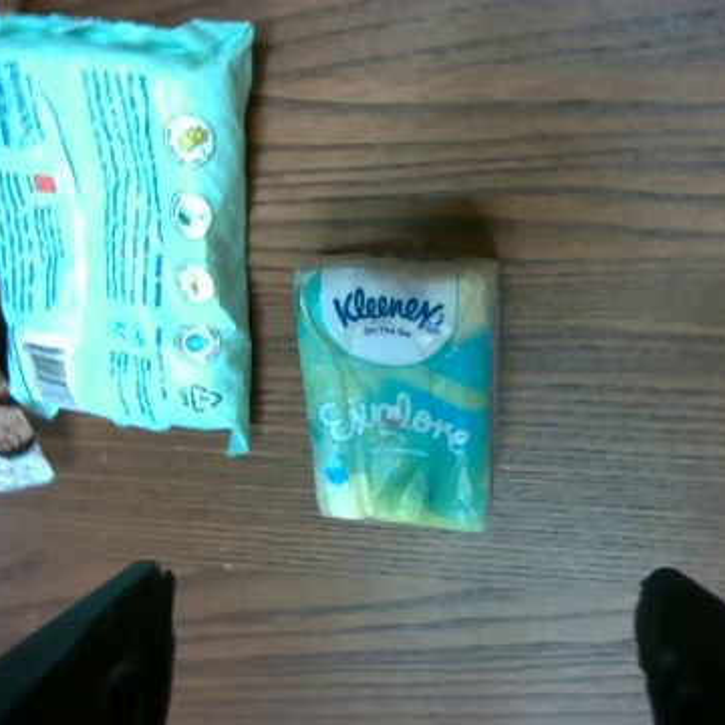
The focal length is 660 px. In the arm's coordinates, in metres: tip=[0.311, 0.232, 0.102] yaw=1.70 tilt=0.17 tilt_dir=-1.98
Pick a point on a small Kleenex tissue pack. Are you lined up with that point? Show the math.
Small Kleenex tissue pack: at (399, 315)
Where the gripper would land: (470, 393)
Gap right in the picture ≈ -0.019 m
Gap up in the picture ≈ 0.020 m
Picture right, in the arm's axes = (cos(yaw), sin(yaw)) = (cos(1.70), sin(1.70)) = (-0.129, 0.992)
Picture up, in the arm's axes = (-sin(yaw), cos(yaw)) = (-0.992, -0.129)
Move = gap right × picture right + gap up × picture up = -0.019 × (-0.129, 0.992) + 0.020 × (-0.992, -0.129) = (-0.017, -0.021) m
New position = tip + move = (0.311, 0.232) + (-0.017, -0.021) = (0.294, 0.211) m
Length of the move = √((-0.017)² + (-0.021)²) = 0.027 m
Lined up (within 0.02 m)? 0.027 ≥ 0.02, so no
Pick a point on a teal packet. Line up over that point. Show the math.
Teal packet: at (103, 97)
Where the gripper would land: (470, 393)
Gap right in the picture ≈ -0.092 m
Gap up in the picture ≈ 0.073 m
Picture right, in the arm's axes = (cos(yaw), sin(yaw)) = (cos(1.70), sin(1.70)) = (-0.129, 0.992)
Picture up, in the arm's axes = (-sin(yaw), cos(yaw)) = (-0.992, -0.129)
Move = gap right × picture right + gap up × picture up = -0.092 × (-0.129, 0.992) + 0.073 × (-0.992, -0.129) = (-0.061, -0.101) m
New position = tip + move = (0.311, 0.232) + (-0.061, -0.101) = (0.250, 0.131) m
Length of the move = √((-0.061)² + (-0.101)²) = 0.118 m
Lined up already (within 0.02 m)? 0.118 ≥ 0.02, so no
